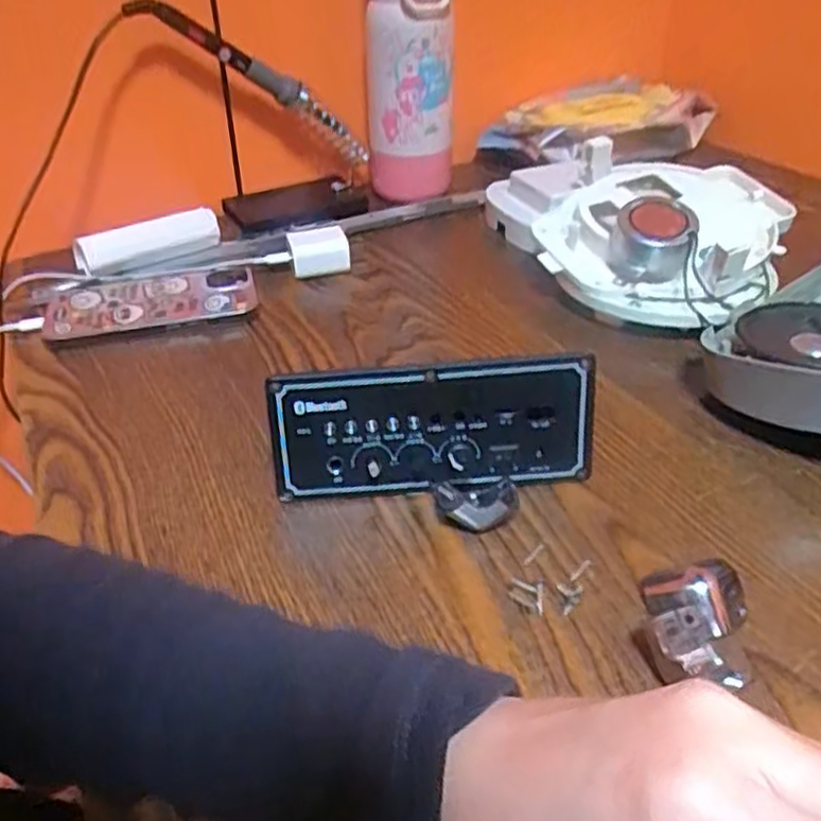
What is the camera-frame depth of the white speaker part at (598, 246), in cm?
50.4
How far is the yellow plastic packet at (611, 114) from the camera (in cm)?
65.9
